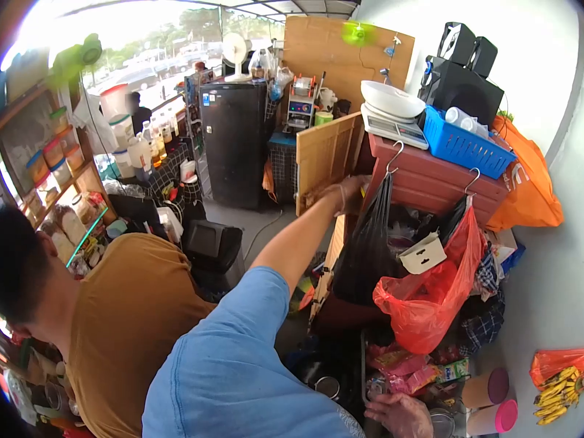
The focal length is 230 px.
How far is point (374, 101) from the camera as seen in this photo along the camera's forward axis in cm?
47.0

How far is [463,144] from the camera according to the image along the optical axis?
1.181 feet

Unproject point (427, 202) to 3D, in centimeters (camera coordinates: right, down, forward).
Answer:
(30.7, -4.0, 44.7)

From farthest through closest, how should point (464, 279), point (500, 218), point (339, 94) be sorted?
point (339, 94)
point (500, 218)
point (464, 279)

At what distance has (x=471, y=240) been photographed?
1.259 feet

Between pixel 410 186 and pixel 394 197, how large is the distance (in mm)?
46

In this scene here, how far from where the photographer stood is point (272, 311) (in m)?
0.305

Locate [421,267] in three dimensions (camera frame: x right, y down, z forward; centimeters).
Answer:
(26.7, 10.1, 40.3)

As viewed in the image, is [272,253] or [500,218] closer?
[272,253]

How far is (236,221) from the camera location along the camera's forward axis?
94.64 inches

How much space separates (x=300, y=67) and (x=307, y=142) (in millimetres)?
1739

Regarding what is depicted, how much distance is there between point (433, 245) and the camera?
0.420 meters

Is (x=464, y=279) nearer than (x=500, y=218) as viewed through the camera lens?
Yes

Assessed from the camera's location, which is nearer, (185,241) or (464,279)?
(464,279)

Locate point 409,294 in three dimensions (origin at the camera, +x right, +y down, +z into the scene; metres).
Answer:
(0.273, 0.176, 0.454)

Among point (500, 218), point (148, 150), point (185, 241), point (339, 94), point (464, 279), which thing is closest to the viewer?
point (464, 279)

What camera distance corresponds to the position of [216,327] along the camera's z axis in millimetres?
222

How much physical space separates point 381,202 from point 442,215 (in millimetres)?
178

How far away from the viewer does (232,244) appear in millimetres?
1371

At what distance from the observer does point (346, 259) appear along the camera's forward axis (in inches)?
20.10

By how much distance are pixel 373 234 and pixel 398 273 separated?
0.104 meters

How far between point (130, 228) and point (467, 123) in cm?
127.0

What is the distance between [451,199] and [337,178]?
1.290 feet
